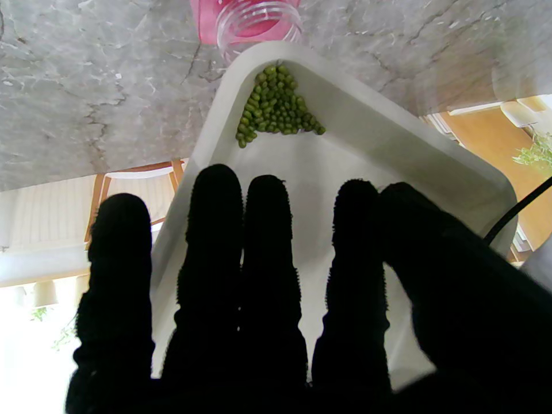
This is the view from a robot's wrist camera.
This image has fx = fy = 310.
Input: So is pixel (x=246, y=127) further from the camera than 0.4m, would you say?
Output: No
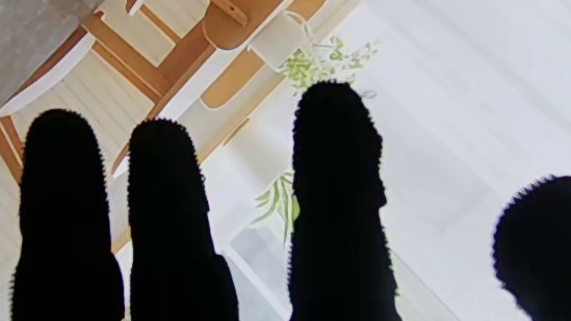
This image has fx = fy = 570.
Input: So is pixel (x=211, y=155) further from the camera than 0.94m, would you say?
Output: No
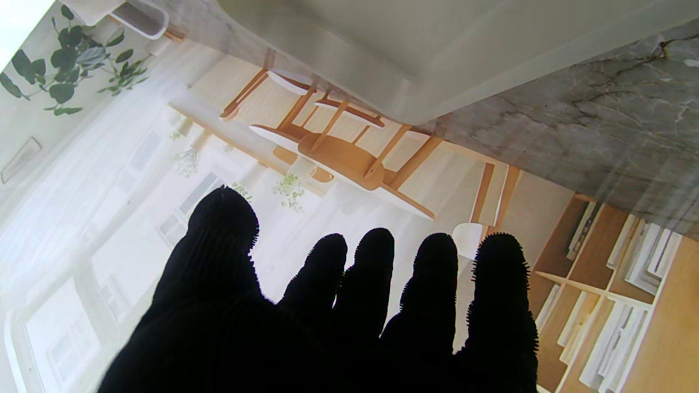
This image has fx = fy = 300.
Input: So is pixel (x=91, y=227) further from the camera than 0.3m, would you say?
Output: Yes
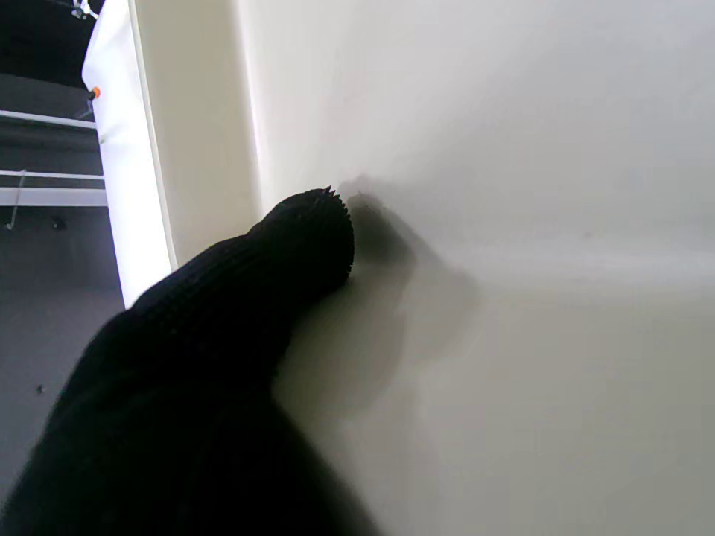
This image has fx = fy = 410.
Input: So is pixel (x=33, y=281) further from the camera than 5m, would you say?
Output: No
